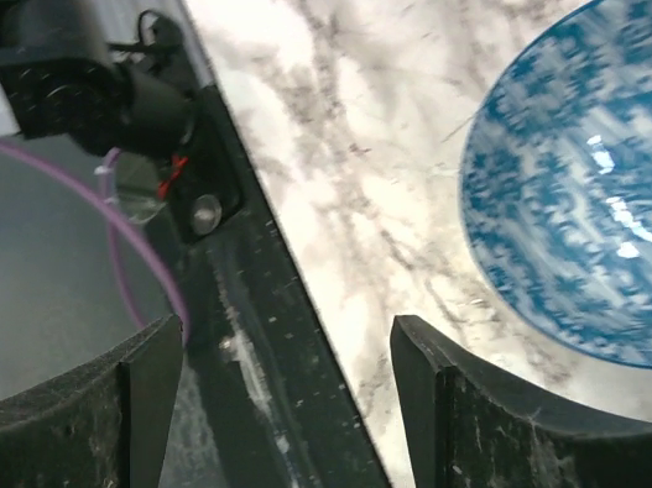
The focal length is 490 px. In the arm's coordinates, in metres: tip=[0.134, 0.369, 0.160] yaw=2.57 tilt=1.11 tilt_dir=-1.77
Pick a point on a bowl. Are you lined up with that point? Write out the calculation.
Bowl: pixel (583, 166)
Where the gripper would land if lowered straight down: (450, 319)
Error right in the picture ≈ 0.074 m
Error up in the picture ≈ 0.061 m
Picture right, in the arm's axes = (cos(yaw), sin(yaw)) = (cos(2.57), sin(2.57)) = (-0.841, 0.541)
Picture up, in the arm's axes = (-sin(yaw), cos(yaw)) = (-0.541, -0.841)
Move = error right × picture right + error up × picture up = 0.074 × (-0.841, 0.541) + 0.061 × (-0.541, -0.841) = (-0.095, -0.011) m
New position = tip + move = (0.134, 0.369) + (-0.095, -0.011) = (0.039, 0.358) m
Length of the move = √((-0.095)² + (-0.011)²) = 0.096 m
Lined up (within 0.02 m)? 0.096 ≥ 0.02, so no
